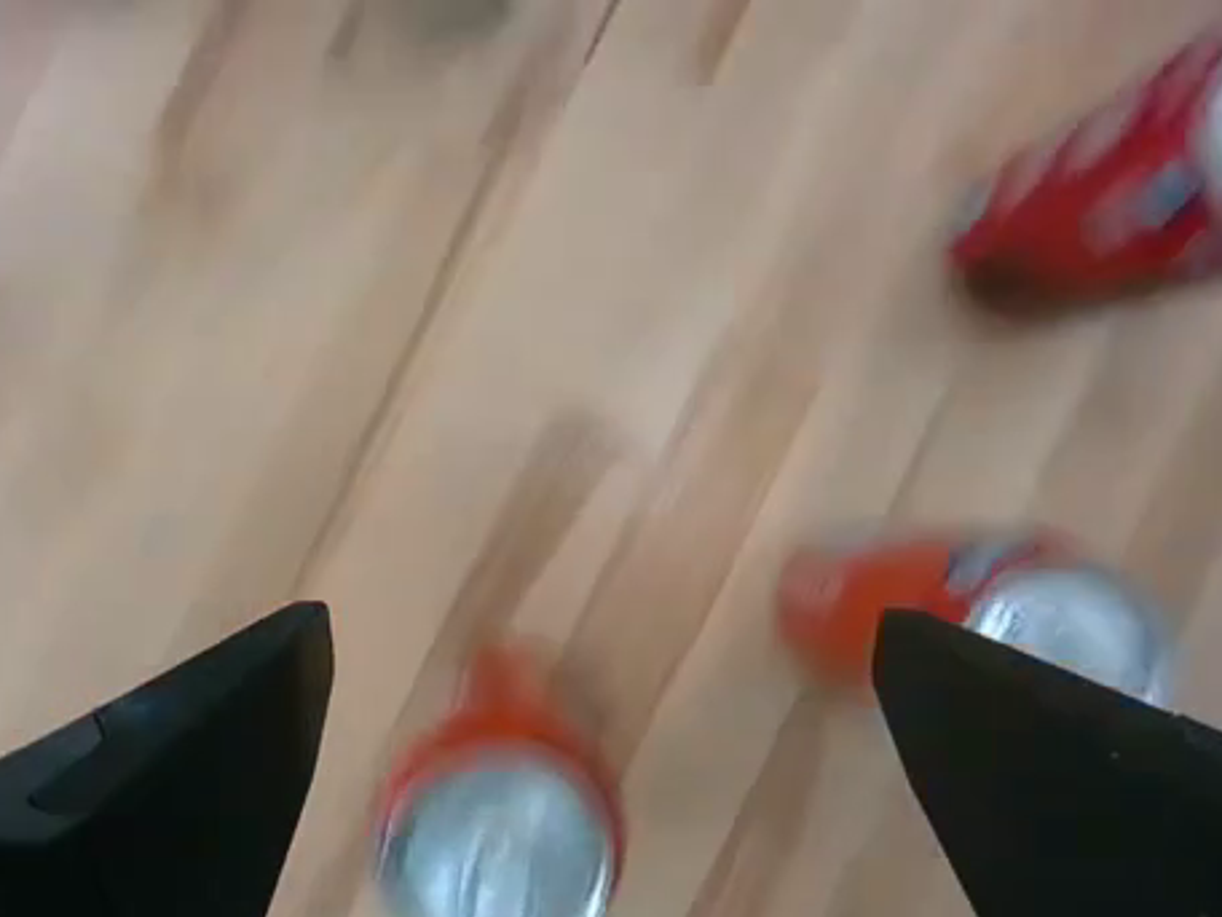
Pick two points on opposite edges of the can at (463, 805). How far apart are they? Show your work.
Physical span ≈ 5.7 cm
Endpoints: (379, 805), (617, 805)
Span in the image = 617 − 379 = 238 px
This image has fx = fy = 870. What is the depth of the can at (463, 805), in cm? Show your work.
Distance from the camera = focal length × physical span / span in the image = 870 × 5.7 / 238 = 20.8 cm
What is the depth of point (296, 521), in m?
0.318
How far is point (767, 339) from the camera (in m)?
0.324
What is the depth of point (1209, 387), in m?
0.330
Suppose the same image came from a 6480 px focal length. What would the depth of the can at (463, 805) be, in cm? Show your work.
Distance from the camera = focal length × physical span / span in the image = 6480 × 5.7 / 238 = 155.2 cm
